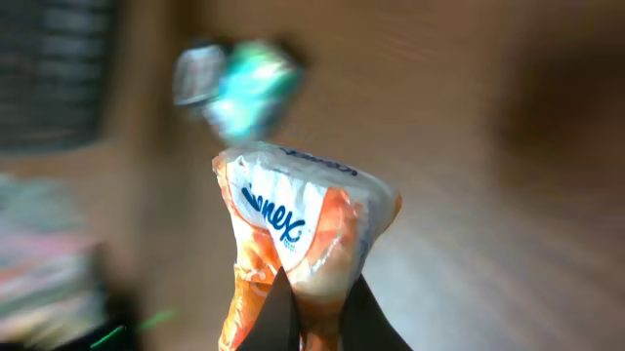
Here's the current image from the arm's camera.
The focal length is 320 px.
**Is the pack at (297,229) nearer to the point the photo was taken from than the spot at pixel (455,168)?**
Yes.

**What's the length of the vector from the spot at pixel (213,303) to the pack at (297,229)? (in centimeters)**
27.3 cm.

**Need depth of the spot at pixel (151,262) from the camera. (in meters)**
0.382 m.

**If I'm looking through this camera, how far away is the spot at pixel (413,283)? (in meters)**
0.190 m.

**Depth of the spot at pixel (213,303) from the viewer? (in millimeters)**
310 mm.

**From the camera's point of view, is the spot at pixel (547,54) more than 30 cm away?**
No.

